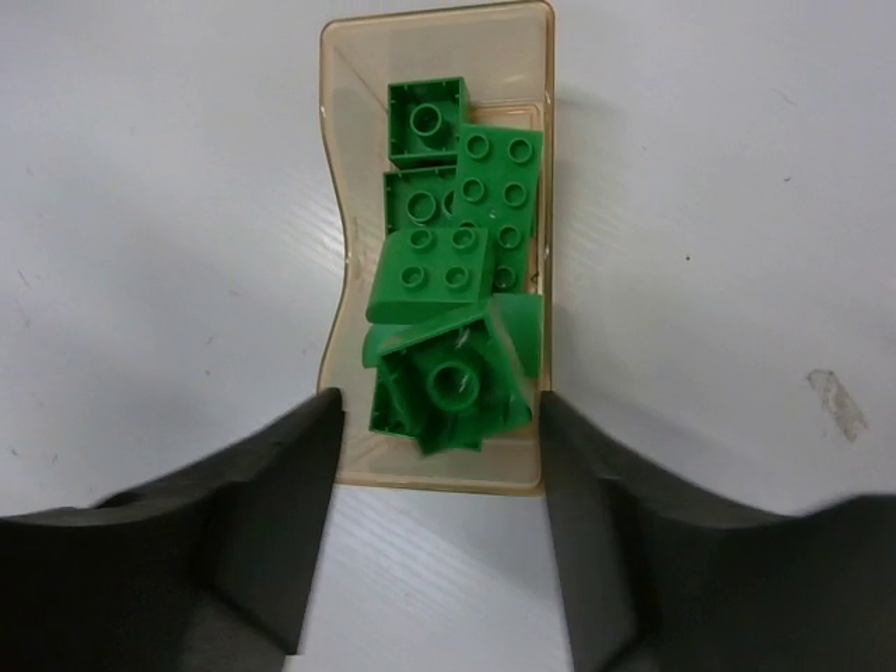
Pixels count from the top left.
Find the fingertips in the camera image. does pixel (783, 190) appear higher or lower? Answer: In the camera image, pixel (783, 190) appears higher than the fingertips.
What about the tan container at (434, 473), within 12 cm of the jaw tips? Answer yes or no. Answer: Yes
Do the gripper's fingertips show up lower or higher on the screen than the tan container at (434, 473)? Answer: In the photo, the gripper's fingertips appear higher than the tan container at (434, 473).
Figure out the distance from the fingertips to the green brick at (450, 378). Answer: The fingertips are 1.2 cm from the green brick at (450, 378).
